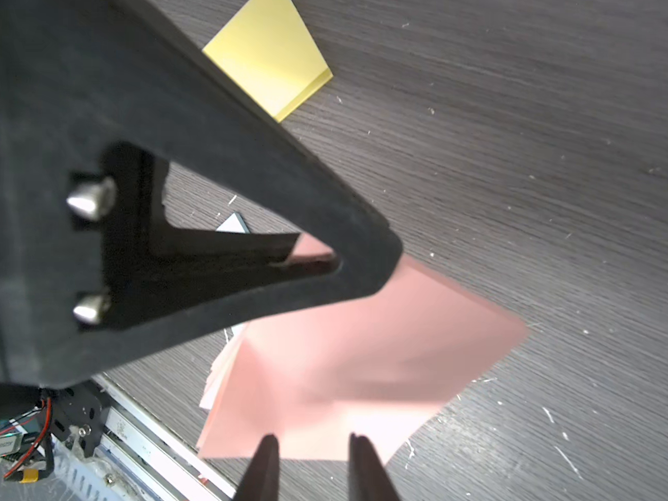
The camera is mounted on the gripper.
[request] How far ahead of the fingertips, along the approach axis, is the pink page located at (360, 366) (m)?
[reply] 0.018 m
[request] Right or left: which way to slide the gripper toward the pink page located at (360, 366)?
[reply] Right
